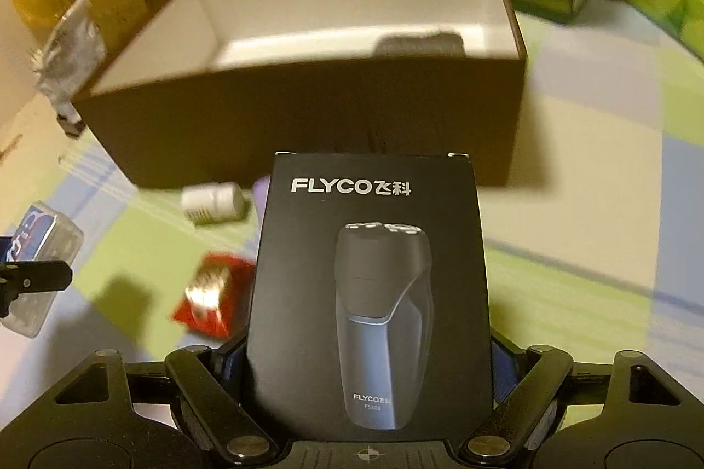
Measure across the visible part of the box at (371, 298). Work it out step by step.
True size ≈ 6.3 cm
Endpoints: (253, 292), (487, 304)
Size in pixels = √((487 - 253)² + (304 - 292)²) = 234 px
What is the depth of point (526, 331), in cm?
22.9
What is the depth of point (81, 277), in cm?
29.9
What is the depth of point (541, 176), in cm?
29.0
